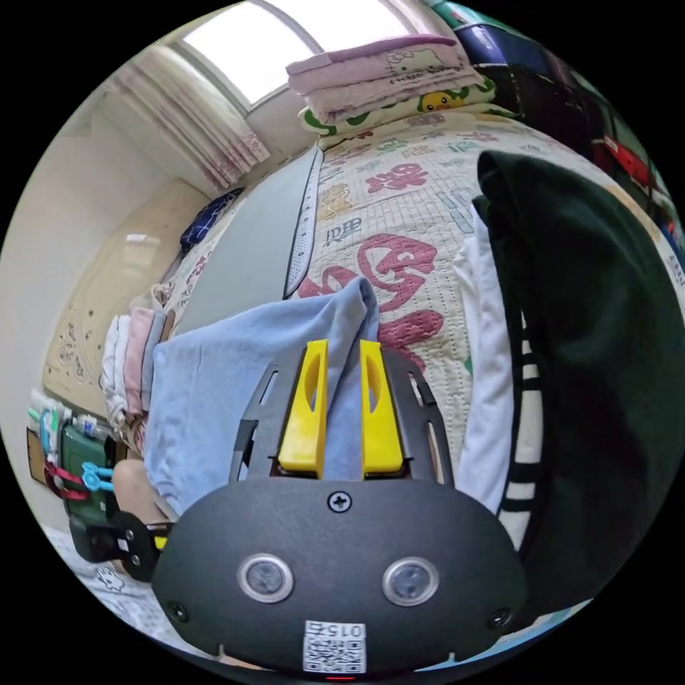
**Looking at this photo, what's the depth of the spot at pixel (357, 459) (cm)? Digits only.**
20.8

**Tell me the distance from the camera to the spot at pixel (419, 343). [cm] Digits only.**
23.1

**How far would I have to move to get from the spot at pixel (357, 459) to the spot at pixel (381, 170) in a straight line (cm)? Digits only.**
67.2

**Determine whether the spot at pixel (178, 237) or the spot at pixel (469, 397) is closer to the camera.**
spot at pixel (469, 397)

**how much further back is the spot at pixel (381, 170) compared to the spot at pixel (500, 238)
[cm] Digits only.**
30.3

